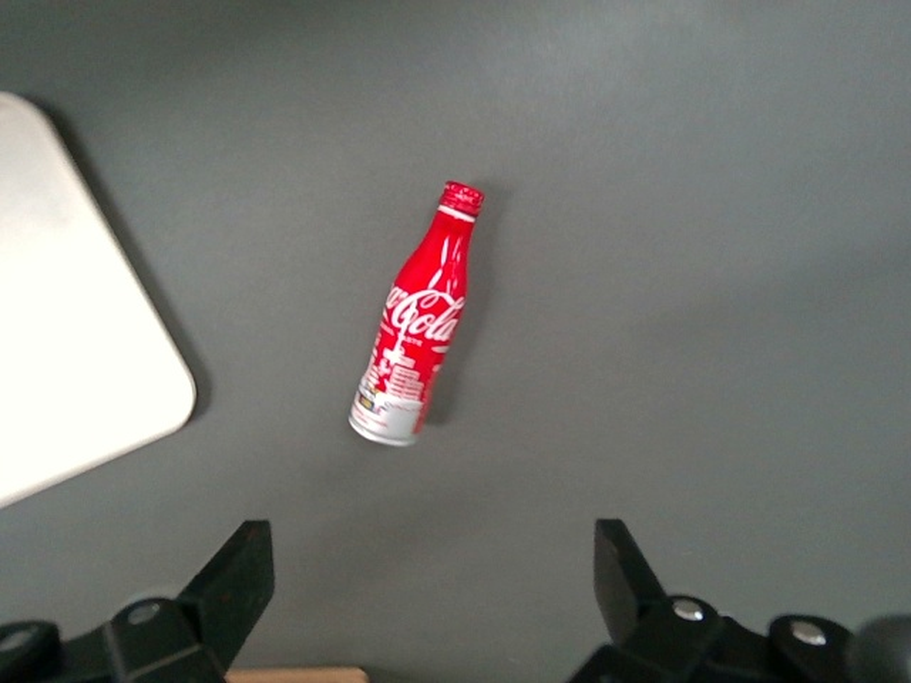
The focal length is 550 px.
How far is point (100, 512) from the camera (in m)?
0.457
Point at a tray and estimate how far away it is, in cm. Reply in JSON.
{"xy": [71, 327], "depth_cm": 42.0}
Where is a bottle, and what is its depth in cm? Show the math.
Pixel: (413, 320)
Endpoints: (376, 441), (468, 185)
Span in the image = sqrt((468 - 376)^2 + (441 - 185)^2) = 272 px
Actual span ≈ 18.6 cm
Distance from the camera = focal length * actual span / span in the image = 550 * 18.6 / 272 = 37.6 cm
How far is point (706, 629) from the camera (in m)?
0.090
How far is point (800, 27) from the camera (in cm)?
36.8
